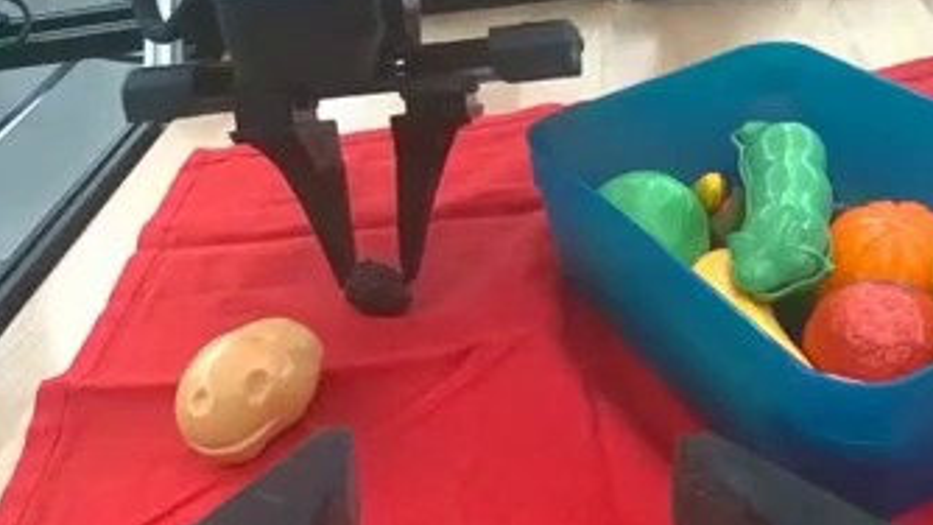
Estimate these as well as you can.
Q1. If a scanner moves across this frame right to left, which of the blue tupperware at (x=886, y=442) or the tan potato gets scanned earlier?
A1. the blue tupperware

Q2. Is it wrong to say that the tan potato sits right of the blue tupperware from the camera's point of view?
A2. yes

